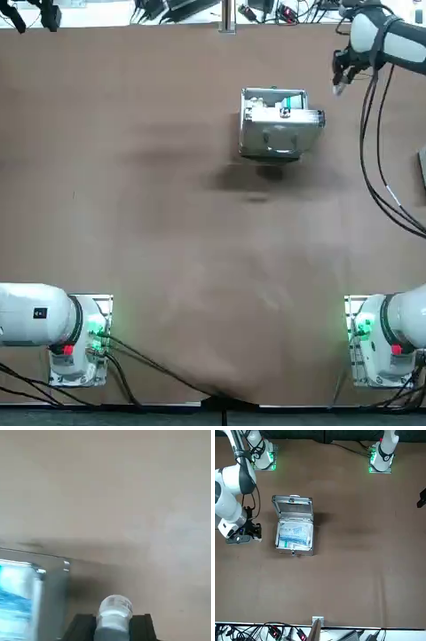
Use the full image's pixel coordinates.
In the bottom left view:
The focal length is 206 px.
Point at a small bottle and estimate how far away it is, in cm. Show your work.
Pixel: (112, 627)
Edges: (96, 624), (129, 628)
Apparent span = sqrt((129 - 96)^2 + (628 - 624)^2) = 33 px
Actual span ≈ 2.0 cm
Distance = focal length * actual span / apparent span = 206 * 2.0 / 33 = 12.5 cm
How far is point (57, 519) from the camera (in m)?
0.356
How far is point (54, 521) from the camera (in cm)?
35.6
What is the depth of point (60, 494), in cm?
35.2
